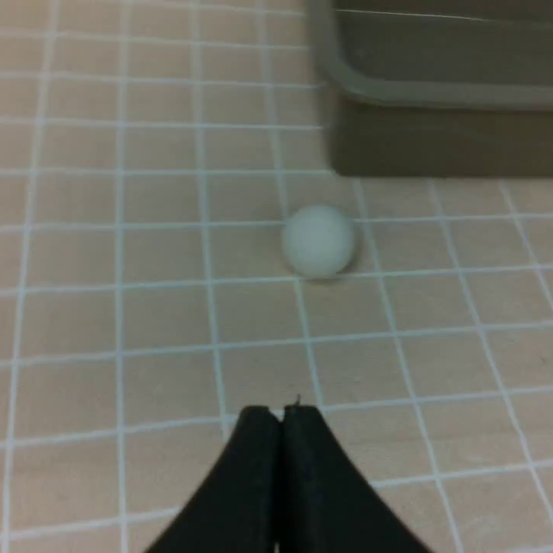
The ball — how wide is it in reality in mm?
Answer: Around 41 mm
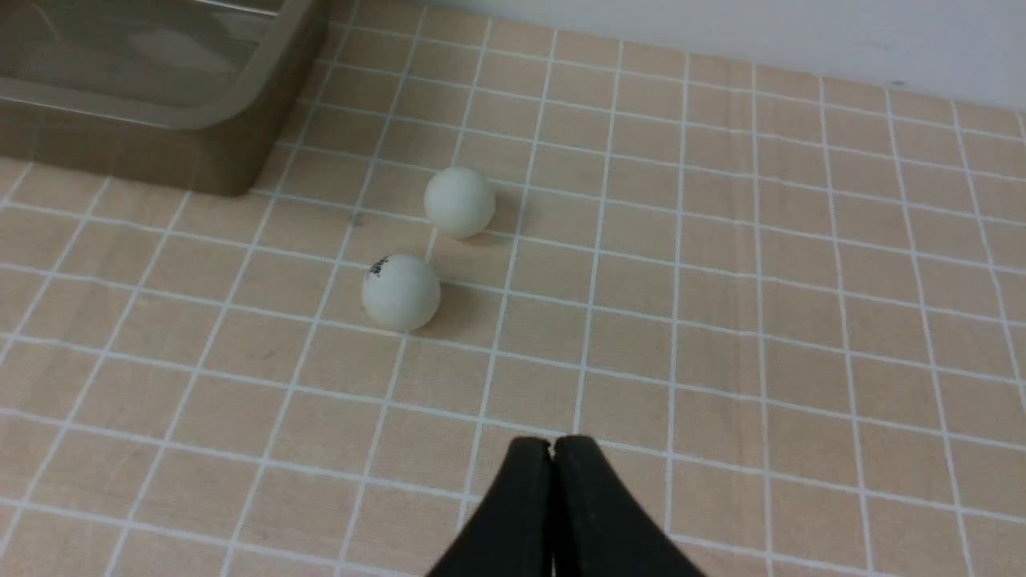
The plain ball located at (458, 201) — how wide is it in reality in mm?
Answer: Around 41 mm
